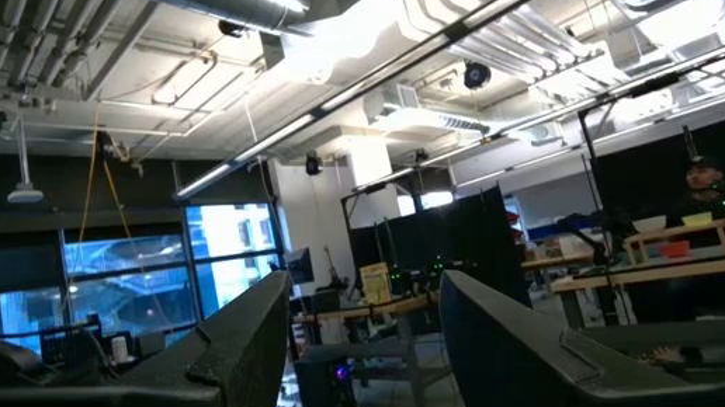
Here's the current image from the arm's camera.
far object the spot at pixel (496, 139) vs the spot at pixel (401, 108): the spot at pixel (496, 139)
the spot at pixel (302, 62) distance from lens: 3.0 metres
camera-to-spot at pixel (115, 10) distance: 2.4 metres
